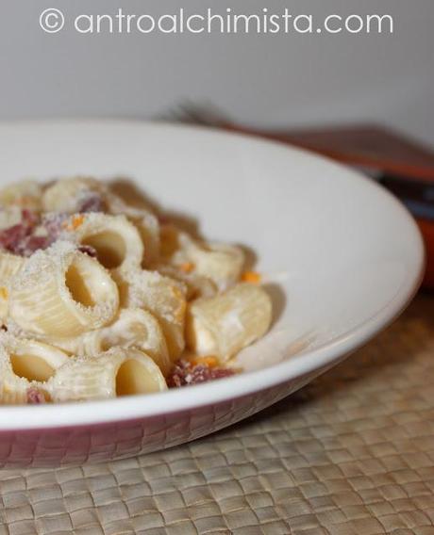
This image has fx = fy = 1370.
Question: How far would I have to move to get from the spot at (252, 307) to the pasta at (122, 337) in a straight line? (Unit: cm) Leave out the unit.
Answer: 3.9

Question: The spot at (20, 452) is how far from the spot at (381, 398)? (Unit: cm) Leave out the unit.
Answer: 10.8

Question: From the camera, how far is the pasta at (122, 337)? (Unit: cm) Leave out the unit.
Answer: 29.9

